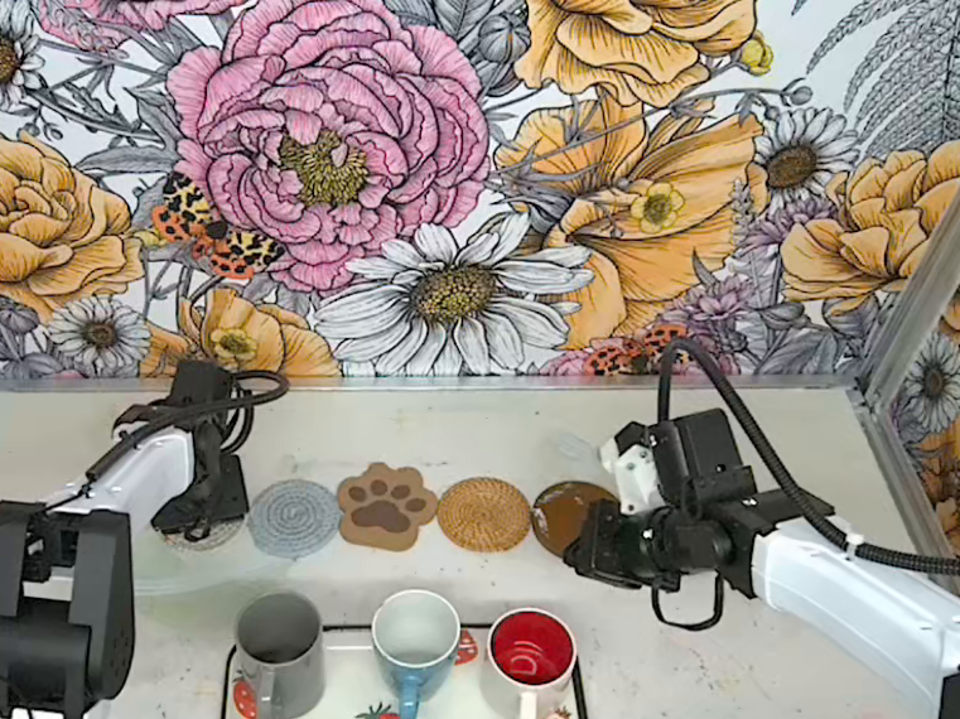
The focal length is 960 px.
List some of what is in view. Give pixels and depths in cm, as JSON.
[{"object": "woven rattan round coaster", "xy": [487, 516], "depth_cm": 111.2}, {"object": "scratched brown wooden round coaster", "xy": [560, 508], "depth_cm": 112.0}, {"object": "cork paw print coaster", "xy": [377, 508], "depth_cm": 111.9}, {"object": "red inside white mug", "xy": [535, 652], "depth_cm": 95.8}, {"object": "grey mug", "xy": [270, 638], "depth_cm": 90.4}]
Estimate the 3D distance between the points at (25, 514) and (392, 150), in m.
0.607
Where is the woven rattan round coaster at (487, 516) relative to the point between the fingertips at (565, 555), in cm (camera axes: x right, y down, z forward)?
-5.7, -3.0, 18.1
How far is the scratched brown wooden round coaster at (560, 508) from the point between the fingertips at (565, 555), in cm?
19.5
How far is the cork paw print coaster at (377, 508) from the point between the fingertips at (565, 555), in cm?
26.6
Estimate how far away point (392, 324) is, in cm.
122.1
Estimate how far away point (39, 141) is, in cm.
102.5
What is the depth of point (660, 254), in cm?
114.3
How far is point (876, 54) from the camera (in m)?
0.966
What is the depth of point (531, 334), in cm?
123.8
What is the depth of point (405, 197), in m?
1.079
